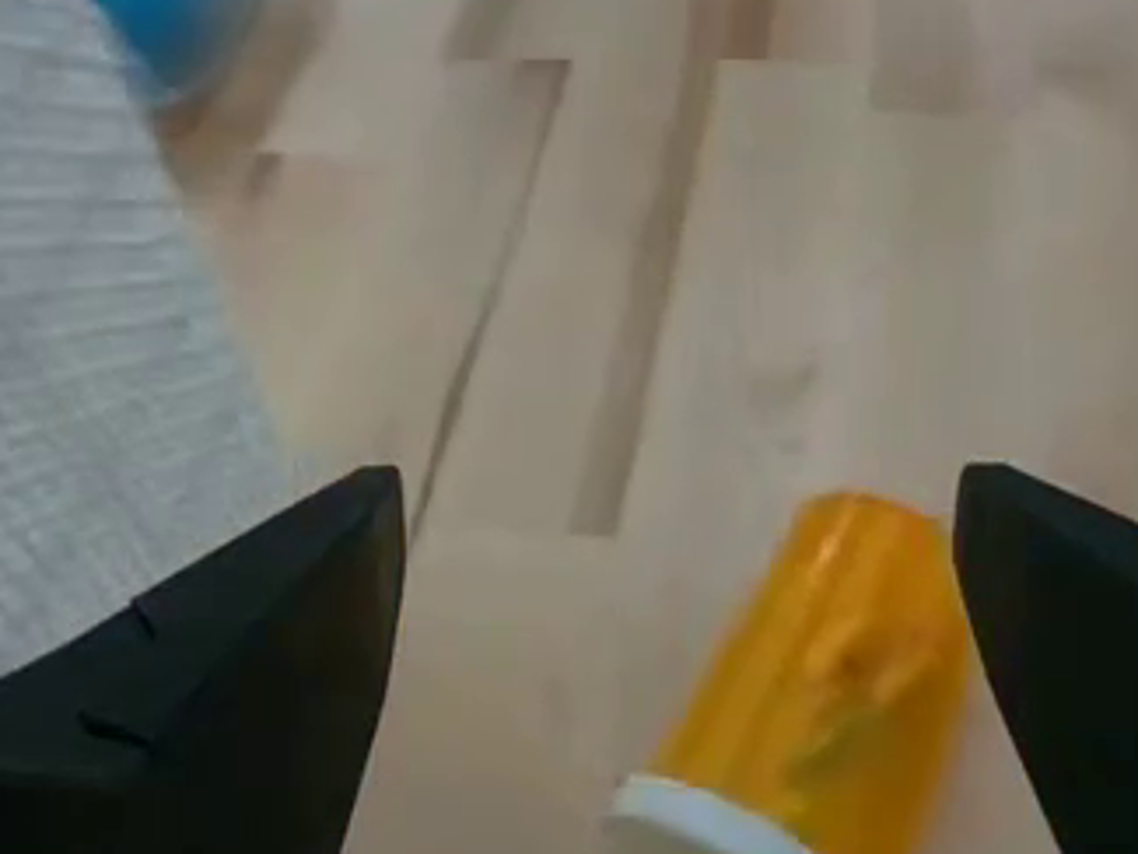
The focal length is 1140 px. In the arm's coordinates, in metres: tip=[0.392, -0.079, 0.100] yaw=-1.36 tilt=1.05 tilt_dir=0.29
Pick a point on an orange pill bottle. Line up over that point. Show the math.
Orange pill bottle: at (817, 712)
Where the gripper would land: (724, 755)
Gap right in the image ~ 0.013 m
Gap up in the image ~ 0.005 m
Image right, in the arm's axes = (cos(yaw), sin(yaw)) = (cos(-1.36), sin(-1.36)) = (0.209, -0.978)
Image up, in the arm's axes = (-sin(yaw), cos(yaw)) = (0.978, 0.209)
Move = gap right * image right + gap up * image up = 0.013 * (0.209, -0.978) + 0.005 * (0.978, 0.209) = (0.008, -0.012) m
New position = tip + move = (0.392, -0.079) + (0.008, -0.012) = (0.400, -0.091) m
Distance to move = sqrt(0.008**2 + (-0.012)**2) = 0.014 m
Lined up before the move (within 0.02 m)? 0.014 < 0.02, so yes
